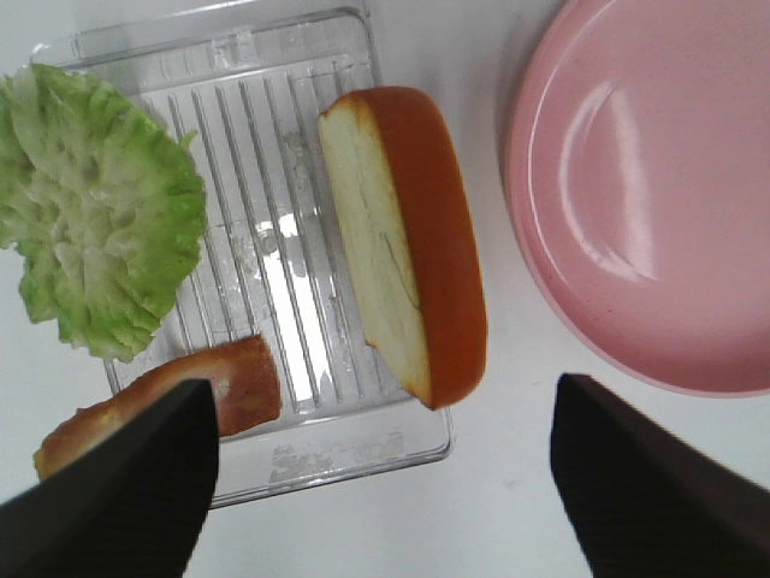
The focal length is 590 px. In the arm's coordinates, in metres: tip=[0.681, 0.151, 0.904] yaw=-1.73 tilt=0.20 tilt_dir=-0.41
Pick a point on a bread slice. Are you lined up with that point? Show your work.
Bread slice: at (431, 283)
Where the gripper would land: (359, 283)
Offset right in the image ~ 0.015 m
Offset up in the image ~ 0.023 m
Image right, in the arm's axes = (cos(yaw), sin(yaw)) = (cos(-1.73), sin(-1.73)) = (-0.159, -0.987)
Image up, in the arm's axes = (-sin(yaw), cos(yaw)) = (0.987, -0.159)
Move = offset right * image right + offset up * image up = 0.015 * (-0.159, -0.987) + 0.023 * (0.987, -0.159) = (0.020, -0.018) m
Goal = tip + move = (0.681, 0.151) + (0.020, -0.018) = (0.701, 0.133) m
Length of the move = sqrt(0.020**2 + (-0.018)**2) = 0.027 m
Lined up (within 0.02 m)? 0.027 >= 0.02, so no
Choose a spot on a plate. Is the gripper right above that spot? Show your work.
Plate: at (638, 155)
Where the gripper would land: (359, 283)
Offset right in the image ~ 0.134 m
Offset up in the image ~ 0.058 m
Image right, in the arm's axes = (cos(yaw), sin(yaw)) = (cos(-1.73), sin(-1.73)) = (-0.159, -0.987)
Image up, in the arm's axes = (-sin(yaw), cos(yaw)) = (0.987, -0.159)
Move = offset right * image right + offset up * image up = 0.134 * (-0.159, -0.987) + 0.058 * (0.987, -0.159) = (0.036, -0.141) m
Goal = tip + move = (0.681, 0.151) + (0.036, -0.141) = (0.717, 0.010) m
Length of the move = sqrt(0.036**2 + (-0.141)**2) = 0.146 m
Lined up (within 0.02 m)? 0.146 >= 0.02, so no
